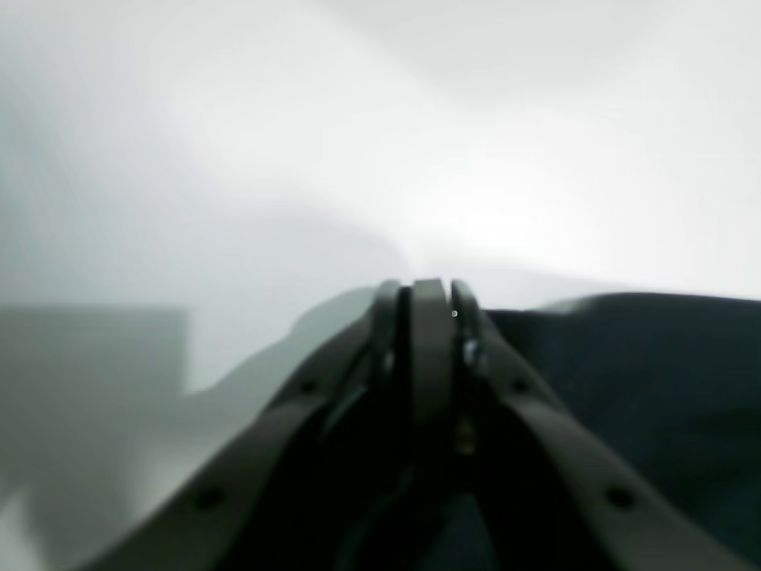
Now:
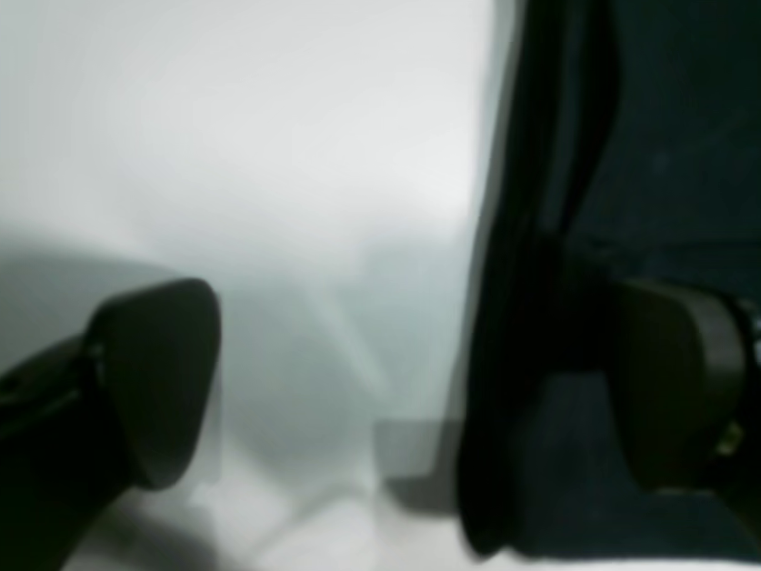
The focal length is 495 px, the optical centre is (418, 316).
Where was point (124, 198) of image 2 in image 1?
out of view
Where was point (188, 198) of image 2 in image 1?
out of view
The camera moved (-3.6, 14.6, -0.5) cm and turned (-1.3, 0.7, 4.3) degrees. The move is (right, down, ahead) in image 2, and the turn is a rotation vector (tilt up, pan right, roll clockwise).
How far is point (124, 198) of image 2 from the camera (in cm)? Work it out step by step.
Same point in image 1: out of view, so can't triangulate
Depth: about 12.5 cm
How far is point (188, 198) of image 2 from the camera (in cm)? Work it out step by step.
Same point in image 1: out of view, so can't triangulate
Depth: about 12.8 cm
